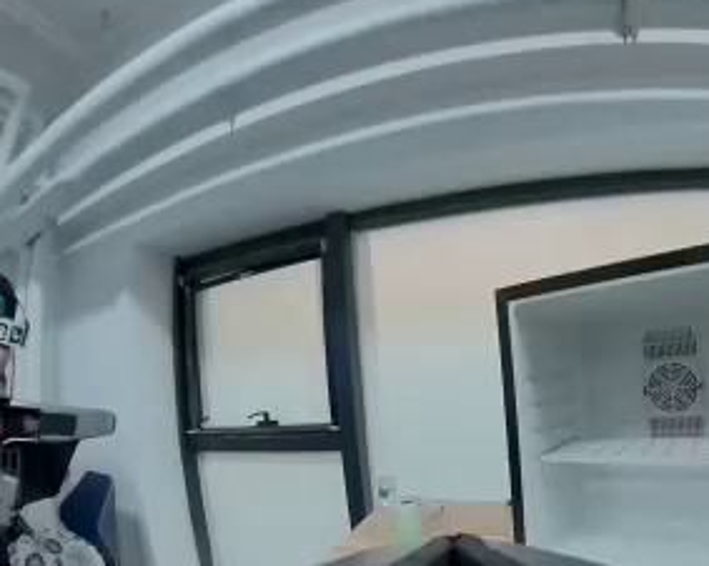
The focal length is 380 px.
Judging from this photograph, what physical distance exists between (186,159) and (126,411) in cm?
105.0

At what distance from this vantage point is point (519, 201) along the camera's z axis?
1302mm

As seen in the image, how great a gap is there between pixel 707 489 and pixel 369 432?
1.18 meters

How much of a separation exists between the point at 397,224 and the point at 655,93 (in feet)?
3.39

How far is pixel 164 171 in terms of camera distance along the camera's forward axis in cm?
150.5

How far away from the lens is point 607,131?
958 mm

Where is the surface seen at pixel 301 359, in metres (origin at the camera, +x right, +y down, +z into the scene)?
(-0.222, 0.309, 1.570)

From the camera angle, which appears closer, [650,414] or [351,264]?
[650,414]

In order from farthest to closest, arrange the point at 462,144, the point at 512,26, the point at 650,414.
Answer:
1. the point at 462,144
2. the point at 512,26
3. the point at 650,414

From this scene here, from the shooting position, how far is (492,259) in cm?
132.2

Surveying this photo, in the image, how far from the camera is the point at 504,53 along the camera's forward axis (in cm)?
100.0

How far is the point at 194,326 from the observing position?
1.85 m

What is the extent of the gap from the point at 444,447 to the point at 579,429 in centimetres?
77.8

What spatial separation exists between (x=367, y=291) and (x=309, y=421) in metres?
0.58

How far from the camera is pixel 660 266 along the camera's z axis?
0.34 meters

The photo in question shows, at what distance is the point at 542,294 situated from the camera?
0.47m

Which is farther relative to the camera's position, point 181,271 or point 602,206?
point 181,271

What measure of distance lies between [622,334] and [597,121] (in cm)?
78.2

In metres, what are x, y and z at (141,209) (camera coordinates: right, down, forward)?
(-0.987, -0.355, 1.757)

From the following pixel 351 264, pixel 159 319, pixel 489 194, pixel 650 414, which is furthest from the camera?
pixel 159 319

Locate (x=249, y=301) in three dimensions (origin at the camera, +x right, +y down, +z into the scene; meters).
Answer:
(-0.471, 0.077, 1.740)

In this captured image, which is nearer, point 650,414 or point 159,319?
point 650,414

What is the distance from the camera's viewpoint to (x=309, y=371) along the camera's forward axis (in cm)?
154.3
